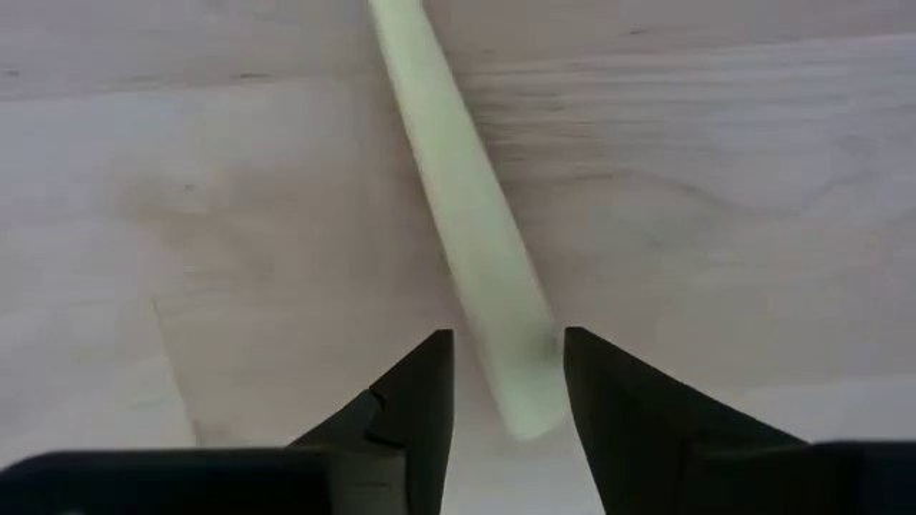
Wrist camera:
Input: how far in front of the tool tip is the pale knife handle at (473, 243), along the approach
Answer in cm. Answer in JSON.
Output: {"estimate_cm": 1}
